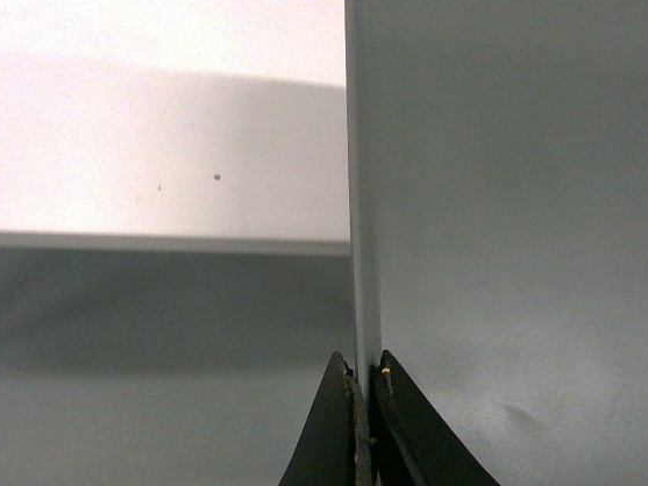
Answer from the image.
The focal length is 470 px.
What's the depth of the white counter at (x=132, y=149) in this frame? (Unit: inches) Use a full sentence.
The range from the camera to the white counter at (x=132, y=149) is 10.3 in.
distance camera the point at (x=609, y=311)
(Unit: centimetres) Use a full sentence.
Relative to the camera, the point at (x=609, y=311) sits at a depth of 12.1 cm.
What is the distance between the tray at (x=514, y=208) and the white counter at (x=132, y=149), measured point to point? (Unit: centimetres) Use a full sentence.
In the real scene, the tray at (x=514, y=208) and the white counter at (x=132, y=149) are separated by 21.2 cm, point to point.
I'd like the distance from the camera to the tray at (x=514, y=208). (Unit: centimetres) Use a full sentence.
Relative to the camera, the tray at (x=514, y=208) sits at a depth of 12.4 cm.
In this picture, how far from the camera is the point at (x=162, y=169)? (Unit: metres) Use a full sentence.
The range from the camera to the point at (x=162, y=169) is 0.264 m.
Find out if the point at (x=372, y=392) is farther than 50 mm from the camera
yes
